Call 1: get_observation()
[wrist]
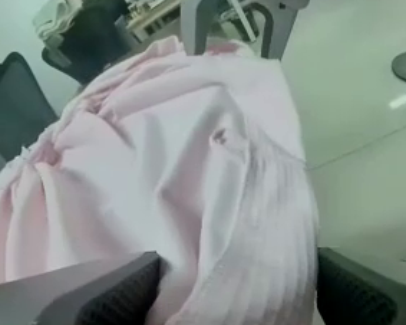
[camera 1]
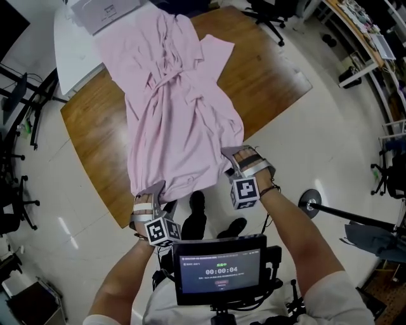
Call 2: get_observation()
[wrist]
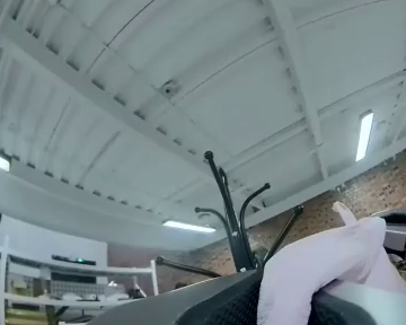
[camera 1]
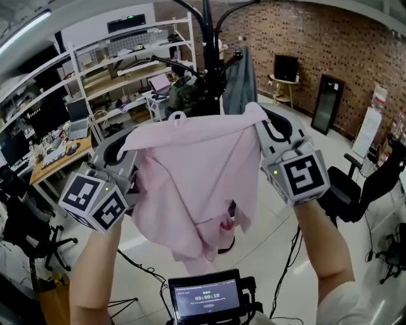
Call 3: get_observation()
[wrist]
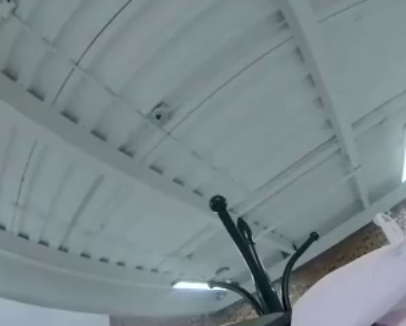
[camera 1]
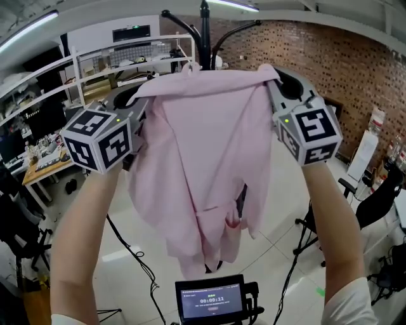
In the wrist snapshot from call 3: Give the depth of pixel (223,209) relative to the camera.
25 cm.
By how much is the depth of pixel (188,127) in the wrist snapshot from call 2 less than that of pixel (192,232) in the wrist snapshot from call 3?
50 cm.
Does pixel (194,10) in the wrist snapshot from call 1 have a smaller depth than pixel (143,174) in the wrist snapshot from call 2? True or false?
True.
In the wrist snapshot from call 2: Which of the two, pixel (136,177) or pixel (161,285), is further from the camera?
Pixel (161,285).
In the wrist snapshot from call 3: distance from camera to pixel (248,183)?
197 cm.
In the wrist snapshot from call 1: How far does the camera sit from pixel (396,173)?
62 cm.
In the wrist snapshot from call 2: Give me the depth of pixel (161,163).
219 cm.
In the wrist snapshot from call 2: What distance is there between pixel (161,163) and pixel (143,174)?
33 cm.
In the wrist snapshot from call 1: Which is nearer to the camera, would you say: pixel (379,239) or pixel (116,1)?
Pixel (379,239).
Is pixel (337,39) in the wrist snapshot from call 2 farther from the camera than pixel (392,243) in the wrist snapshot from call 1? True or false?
True.
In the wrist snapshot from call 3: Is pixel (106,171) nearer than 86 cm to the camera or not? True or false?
False.
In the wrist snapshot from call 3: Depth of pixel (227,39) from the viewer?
118 cm.
